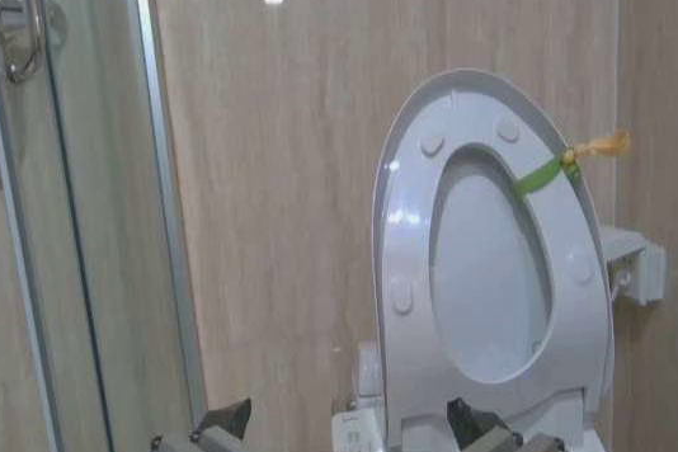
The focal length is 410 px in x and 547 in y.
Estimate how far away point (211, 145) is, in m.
0.950
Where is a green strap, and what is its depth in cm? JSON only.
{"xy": [546, 173], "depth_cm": 67.2}
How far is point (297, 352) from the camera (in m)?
1.012
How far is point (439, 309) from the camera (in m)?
0.719
